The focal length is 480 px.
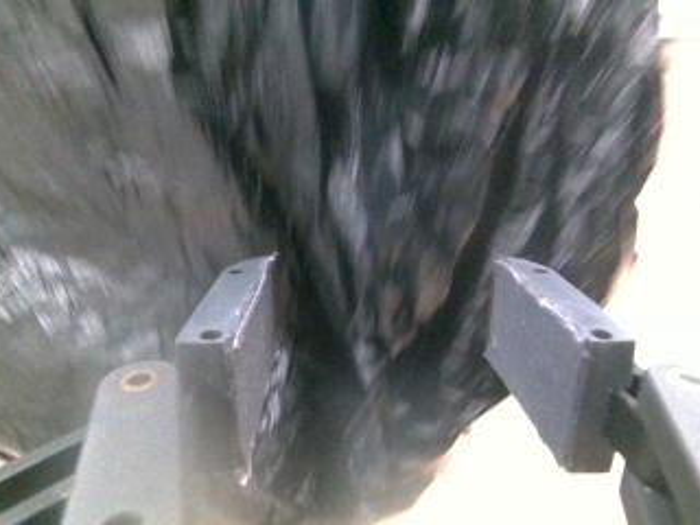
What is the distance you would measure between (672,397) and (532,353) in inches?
1.04

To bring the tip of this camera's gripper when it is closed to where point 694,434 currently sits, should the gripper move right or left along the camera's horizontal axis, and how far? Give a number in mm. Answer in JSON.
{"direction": "right", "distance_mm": 34}

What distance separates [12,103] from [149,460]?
115mm

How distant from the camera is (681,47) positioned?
1377mm

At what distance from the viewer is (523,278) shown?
93 mm

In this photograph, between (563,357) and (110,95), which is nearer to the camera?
(563,357)

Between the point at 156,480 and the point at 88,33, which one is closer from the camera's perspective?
the point at 156,480

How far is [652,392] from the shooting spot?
0.210ft

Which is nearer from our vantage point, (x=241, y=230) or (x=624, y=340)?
(x=624, y=340)

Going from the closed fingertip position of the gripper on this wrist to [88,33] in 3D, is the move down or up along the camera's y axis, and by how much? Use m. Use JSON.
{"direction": "up", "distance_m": 0.061}

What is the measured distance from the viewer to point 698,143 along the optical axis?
55.60 inches

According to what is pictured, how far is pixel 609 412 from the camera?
2.88 inches

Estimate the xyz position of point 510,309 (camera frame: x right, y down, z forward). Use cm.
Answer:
(3.2, 0.9, 9.6)

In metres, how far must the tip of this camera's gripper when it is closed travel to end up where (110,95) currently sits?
0.083

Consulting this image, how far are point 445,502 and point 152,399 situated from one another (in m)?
0.249

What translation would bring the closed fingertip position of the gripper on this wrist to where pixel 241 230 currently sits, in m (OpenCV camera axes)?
(-0.036, -0.015, 0.017)

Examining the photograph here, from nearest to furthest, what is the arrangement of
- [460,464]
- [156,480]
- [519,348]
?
[156,480] < [519,348] < [460,464]

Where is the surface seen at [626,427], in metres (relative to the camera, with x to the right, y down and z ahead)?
(0.040, 0.024, 0.069)

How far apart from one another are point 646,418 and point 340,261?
8.3cm

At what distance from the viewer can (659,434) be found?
6.0cm

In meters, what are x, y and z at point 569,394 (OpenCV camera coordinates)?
(0.034, 0.021, 0.075)

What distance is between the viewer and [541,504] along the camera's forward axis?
0.261 m

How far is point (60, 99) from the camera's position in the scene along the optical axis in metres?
0.119

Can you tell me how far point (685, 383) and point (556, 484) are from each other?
242 millimetres

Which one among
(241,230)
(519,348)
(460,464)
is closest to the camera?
(519,348)

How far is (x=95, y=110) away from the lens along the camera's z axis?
0.120m
